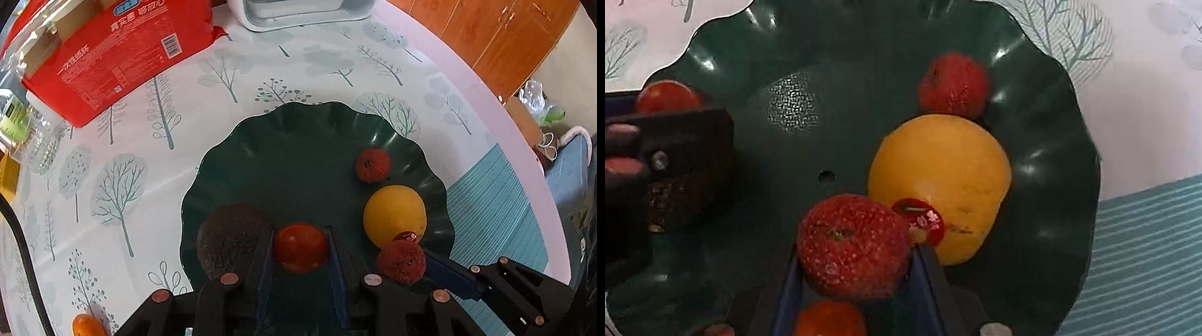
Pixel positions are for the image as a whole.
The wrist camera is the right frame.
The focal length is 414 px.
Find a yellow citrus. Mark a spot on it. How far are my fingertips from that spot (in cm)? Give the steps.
Where the fingertips would meet: pixel (857, 261), depth ≈ 12.9 cm
Yellow citrus: pixel (938, 183), depth ≈ 13.3 cm
Ahead = object depth - fingertip depth = 13.3 - 12.9 = 0.4 cm
Right of the fingertips ≈ 2.6 cm
Down from the fingertips ≈ -2.5 cm
Total distance = sqrt(ahead^2 + right^2 + down^2) = sqrt(0.4^2 + 2.6^2 + (-2.5)^2) = 3.6 cm
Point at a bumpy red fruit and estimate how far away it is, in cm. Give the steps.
Location: (953, 86)
Edges: (919, 80), (990, 90)
Size in the image = sqrt((990 - 919)^2 + (90 - 80)^2) = 72 px
Physical size ≈ 3.2 cm
Distance from the camera = focal length * physical size / size in the image = 414 * 3.2 / 72 = 18.4 cm
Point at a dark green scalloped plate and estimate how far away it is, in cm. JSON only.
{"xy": [827, 61], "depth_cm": 22.3}
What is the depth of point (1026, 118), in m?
0.172
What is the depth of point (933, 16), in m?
0.210
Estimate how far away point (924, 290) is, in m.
0.096
